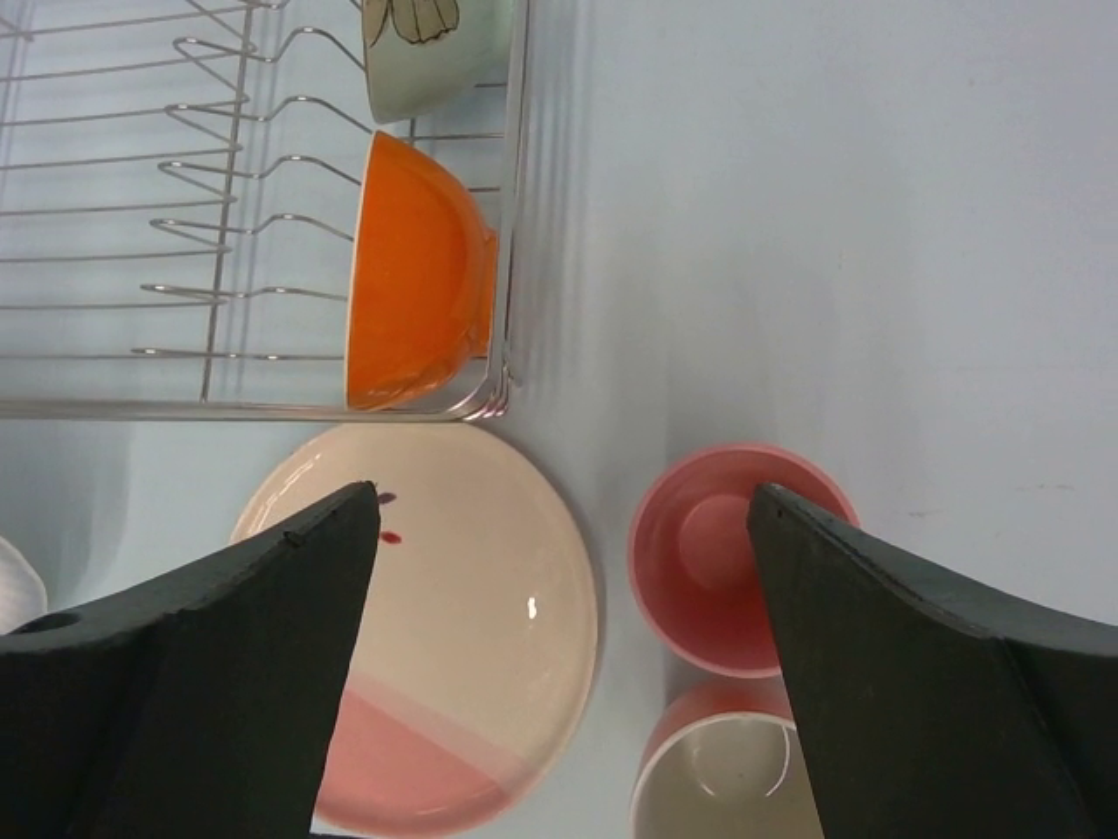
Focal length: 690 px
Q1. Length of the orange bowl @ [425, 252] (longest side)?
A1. about 9.1 centimetres

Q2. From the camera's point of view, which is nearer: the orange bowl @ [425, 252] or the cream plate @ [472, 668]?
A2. the orange bowl

